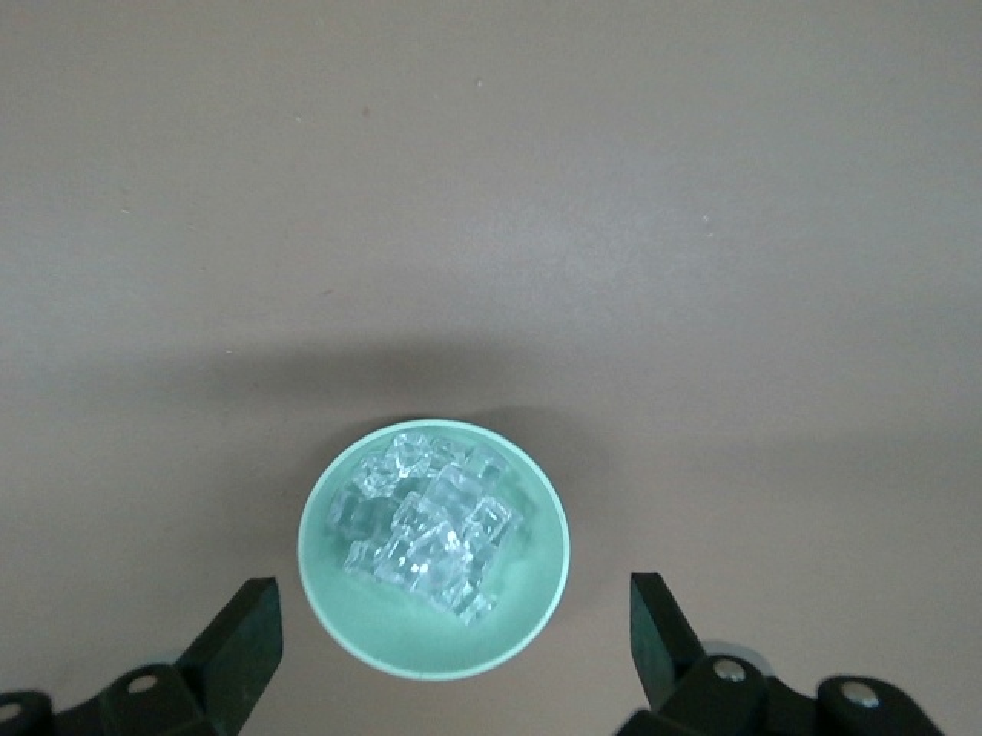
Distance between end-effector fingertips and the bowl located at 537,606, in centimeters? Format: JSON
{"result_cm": 15.9}
